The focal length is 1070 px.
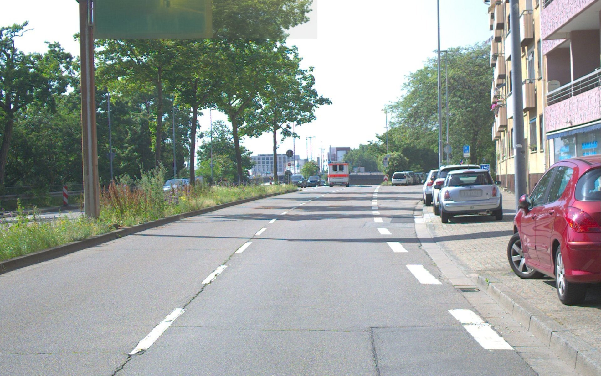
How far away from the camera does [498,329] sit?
10555mm

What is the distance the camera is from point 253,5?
89.0ft

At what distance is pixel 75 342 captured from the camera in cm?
981

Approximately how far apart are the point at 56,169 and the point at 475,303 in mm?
59797

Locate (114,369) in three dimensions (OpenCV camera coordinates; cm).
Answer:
(-146, 146, 851)

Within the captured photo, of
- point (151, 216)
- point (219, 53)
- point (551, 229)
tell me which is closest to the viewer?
point (551, 229)

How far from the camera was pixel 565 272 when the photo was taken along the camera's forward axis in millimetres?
11090

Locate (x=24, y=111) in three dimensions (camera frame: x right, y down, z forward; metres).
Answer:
(-15.79, -4.19, 61.80)

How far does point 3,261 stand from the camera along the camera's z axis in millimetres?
17258

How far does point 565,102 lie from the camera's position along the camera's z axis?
3884cm

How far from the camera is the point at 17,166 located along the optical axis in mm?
68273

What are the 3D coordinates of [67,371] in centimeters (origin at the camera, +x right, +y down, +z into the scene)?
(-183, 147, 850)

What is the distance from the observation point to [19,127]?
6207cm

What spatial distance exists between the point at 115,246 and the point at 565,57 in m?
22.1

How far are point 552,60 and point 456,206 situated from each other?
12832 millimetres

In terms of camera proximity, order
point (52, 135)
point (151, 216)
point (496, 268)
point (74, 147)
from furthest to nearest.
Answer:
point (74, 147) > point (52, 135) > point (151, 216) > point (496, 268)

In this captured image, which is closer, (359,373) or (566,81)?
(359,373)

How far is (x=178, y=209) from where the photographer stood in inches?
1408

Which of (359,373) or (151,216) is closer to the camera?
(359,373)

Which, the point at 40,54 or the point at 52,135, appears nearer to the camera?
the point at 40,54

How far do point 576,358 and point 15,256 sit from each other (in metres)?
11.9

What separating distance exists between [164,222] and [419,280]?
1720cm

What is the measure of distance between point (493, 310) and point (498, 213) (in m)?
17.0
